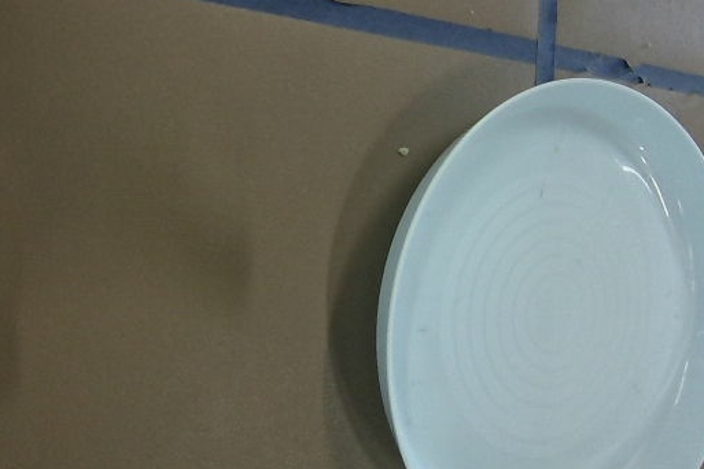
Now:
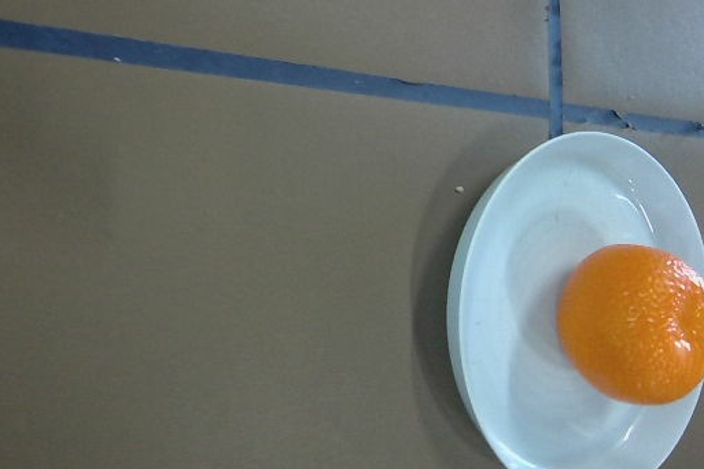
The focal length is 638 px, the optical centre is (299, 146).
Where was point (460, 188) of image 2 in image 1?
[404, 149]
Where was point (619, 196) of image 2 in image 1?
[626, 170]
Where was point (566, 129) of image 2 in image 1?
[558, 77]
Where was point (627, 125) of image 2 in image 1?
[641, 80]
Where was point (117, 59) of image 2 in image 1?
out of view
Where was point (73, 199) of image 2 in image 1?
out of view
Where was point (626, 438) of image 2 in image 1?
out of view
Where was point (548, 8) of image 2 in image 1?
out of view
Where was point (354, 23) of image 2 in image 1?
out of view
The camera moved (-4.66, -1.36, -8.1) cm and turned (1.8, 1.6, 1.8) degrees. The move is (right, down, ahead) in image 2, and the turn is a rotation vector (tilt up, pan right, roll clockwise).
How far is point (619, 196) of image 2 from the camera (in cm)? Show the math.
Match in image 1: (626, 170)
Lens distortion: small
With the camera's turn undone = (626, 170) rotated by (-1.8, -1.6, -1.8) degrees = (605, 180)
Parallax in y = 180 − 196 = -16 px
Pixels from centre = 180 − 146 = 34 px
Depth = (focal length × move down − pixels from centre × move ahead) / parallax = (638 × (-1.36) − 34 × (-8.1)) / (-16) = (-867.68 − (-275.4)) / (-16) = -592.28 / (-16) = 37.0 cm
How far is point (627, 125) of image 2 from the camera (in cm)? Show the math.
Match in image 1: (641, 80)
Lens distortion: small
With the camera's turn undone = (641, 80) rotated by (-1.8, -1.6, -1.8) degrees = (616, 91)
Parallax in y = 91 − 125 = -34 px
Pixels from centre = 91 − 146 = -55 px
Depth = (focal length × move down − pixels from centre × move ahead) / parallax = (638 × (-1.36) − (-55) × (-8.1)) / (-34) = (-867.68 − 445.5) / (-34) = -1313.18 / (-34) = 38.6 cm
